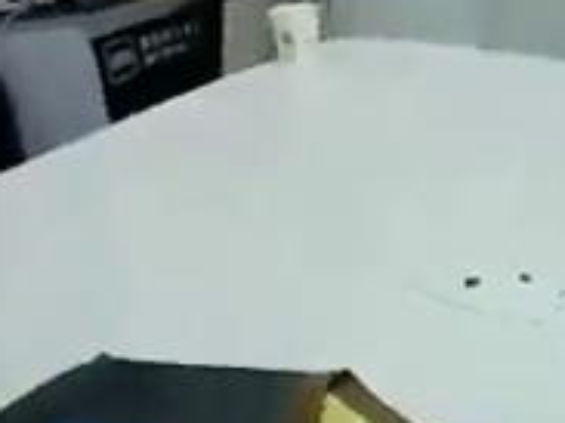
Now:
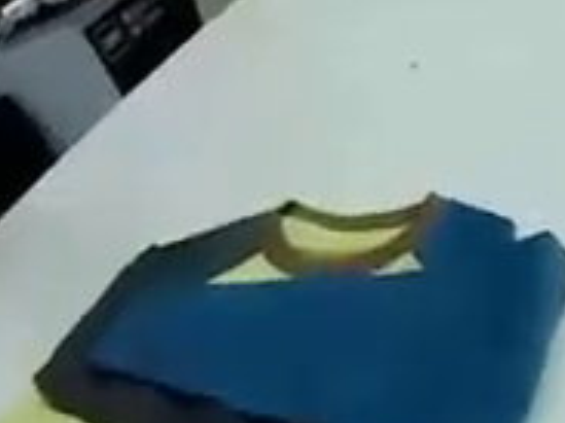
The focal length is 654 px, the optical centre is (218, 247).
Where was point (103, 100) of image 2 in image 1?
[90, 119]
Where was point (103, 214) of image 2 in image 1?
out of view
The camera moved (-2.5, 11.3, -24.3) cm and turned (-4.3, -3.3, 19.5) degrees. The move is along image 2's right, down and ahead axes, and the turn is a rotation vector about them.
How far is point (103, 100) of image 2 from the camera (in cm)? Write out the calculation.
Same point in image 1: (90, 119)
Lens distortion: small
Corrected for the turn = (90, 119) rotated by (4.3, 3.3, -19.5) degrees = (83, 114)
Shift in x = 83 - 103 = -20 px
Pixels from centre = 83 - 218 = -135 px
Depth = (focal length · move right - pixels from centre · move ahead) / shift = (654 · (-2.5) - (-135) · (-24.3)) / (-20) = (-1635 - 3280.5) / (-20) = -4915.5 / (-20) = 245.8 cm
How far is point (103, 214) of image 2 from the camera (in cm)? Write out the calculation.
Same point in image 1: out of view, so can't triangulate
Depth ≈ 65.7 cm
